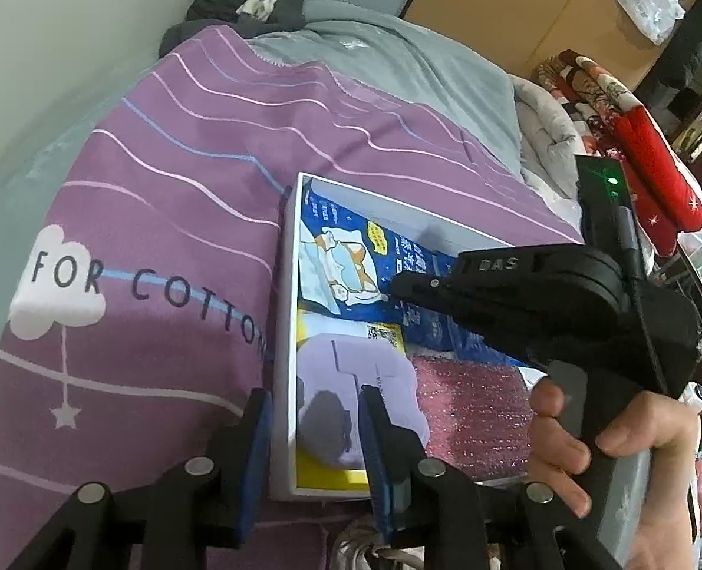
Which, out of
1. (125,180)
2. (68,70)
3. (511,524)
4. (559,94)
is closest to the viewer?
(511,524)

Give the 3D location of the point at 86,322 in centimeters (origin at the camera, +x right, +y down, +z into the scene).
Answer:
(-9.7, 1.3, 10.8)

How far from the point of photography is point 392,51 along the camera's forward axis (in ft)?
1.844

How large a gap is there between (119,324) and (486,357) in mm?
230

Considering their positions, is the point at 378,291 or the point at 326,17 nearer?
the point at 378,291

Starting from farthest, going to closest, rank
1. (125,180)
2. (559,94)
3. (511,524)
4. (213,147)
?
(559,94) > (213,147) > (125,180) > (511,524)

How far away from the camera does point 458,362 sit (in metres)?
0.221

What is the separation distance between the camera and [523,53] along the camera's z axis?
2.710 ft

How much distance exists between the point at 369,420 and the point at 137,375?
0.081m

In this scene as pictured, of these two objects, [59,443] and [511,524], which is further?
[59,443]

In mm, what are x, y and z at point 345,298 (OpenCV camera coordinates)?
(-3, 8, 205)

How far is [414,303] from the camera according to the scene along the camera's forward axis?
21.9 cm

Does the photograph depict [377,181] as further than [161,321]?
Yes

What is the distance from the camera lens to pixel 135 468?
0.298 ft

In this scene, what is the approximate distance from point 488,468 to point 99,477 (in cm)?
19.5

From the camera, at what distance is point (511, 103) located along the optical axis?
0.729m

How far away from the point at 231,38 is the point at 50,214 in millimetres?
284

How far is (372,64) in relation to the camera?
1.681 ft

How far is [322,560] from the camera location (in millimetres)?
124

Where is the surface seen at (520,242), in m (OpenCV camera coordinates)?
(0.173, -0.045, 0.341)

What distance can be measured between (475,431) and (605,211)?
5.51 inches

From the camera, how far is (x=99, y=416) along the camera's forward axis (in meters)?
0.094

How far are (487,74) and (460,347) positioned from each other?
767 millimetres
